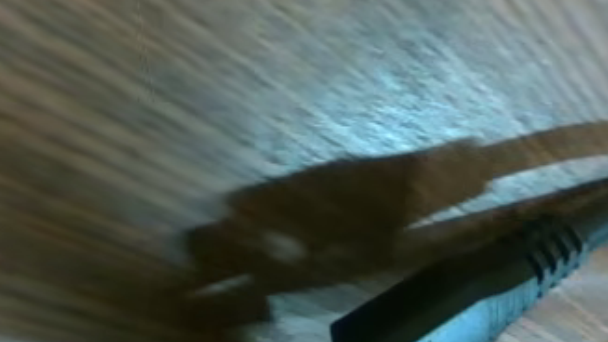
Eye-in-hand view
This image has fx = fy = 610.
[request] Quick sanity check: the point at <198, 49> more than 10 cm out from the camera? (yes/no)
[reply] No
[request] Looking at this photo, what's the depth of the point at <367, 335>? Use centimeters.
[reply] 8.5 cm
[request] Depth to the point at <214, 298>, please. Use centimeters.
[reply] 8.3 cm
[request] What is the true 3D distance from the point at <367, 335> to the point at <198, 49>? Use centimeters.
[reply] 4.6 cm
